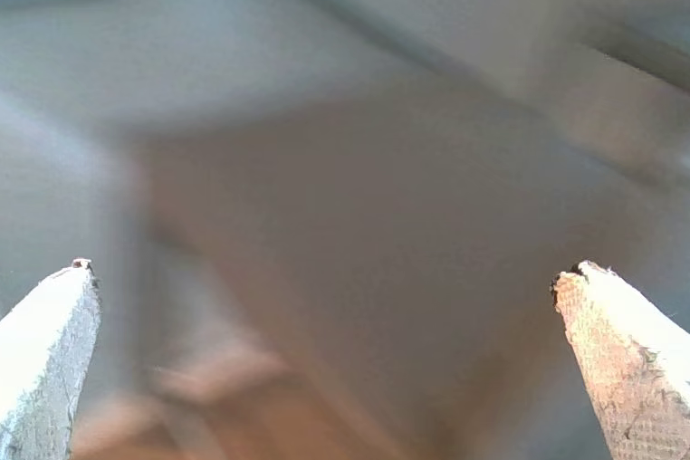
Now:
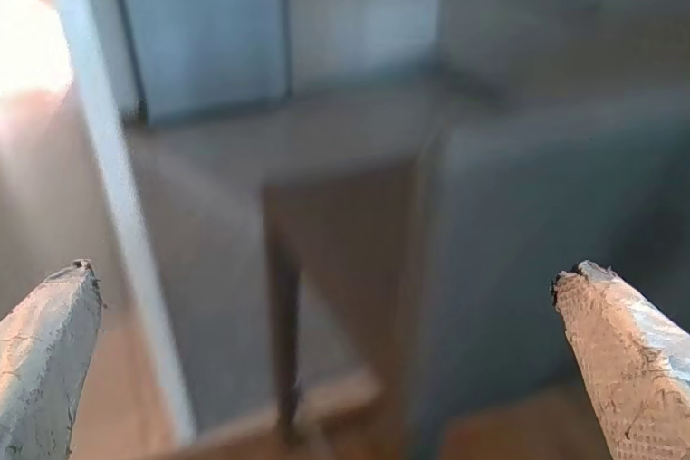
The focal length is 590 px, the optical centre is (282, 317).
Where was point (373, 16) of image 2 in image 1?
out of view
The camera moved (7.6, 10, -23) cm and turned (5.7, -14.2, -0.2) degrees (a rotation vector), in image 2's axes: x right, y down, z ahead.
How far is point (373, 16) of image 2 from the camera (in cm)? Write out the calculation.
Same point in image 1: out of view, so can't triangulate
Estimated depth ≈ 249.8 cm
